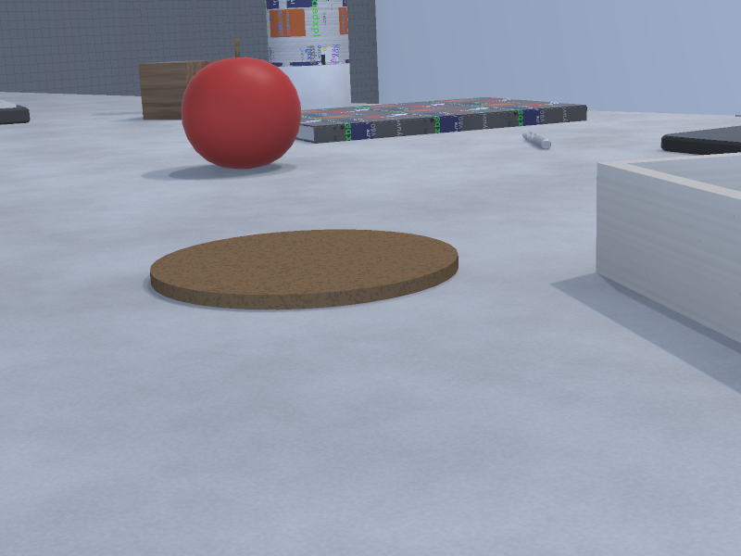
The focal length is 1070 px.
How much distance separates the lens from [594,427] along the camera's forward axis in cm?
19.0

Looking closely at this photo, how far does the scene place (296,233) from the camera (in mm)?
363

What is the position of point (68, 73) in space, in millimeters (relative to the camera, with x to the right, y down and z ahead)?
(-1199, -809, 4253)

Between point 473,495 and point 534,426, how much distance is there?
31mm

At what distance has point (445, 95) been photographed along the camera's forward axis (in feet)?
17.143

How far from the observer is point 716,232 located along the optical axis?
24.0 centimetres

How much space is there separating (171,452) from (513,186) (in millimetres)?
312

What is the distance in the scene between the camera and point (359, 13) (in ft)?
17.583

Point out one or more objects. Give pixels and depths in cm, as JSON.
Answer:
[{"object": "coaster", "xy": [304, 269], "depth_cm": 30.7}]

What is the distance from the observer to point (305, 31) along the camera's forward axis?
977 mm

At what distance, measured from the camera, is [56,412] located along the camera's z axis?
208 millimetres

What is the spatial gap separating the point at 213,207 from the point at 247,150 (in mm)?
105

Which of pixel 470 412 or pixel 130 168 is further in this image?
pixel 130 168

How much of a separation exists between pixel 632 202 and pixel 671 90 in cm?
433.6

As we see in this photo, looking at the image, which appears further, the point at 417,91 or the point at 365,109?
the point at 417,91

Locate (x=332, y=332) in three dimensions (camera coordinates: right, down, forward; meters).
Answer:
(-0.009, 0.013, 0.256)

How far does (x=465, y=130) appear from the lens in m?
0.733

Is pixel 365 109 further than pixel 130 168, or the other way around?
pixel 365 109
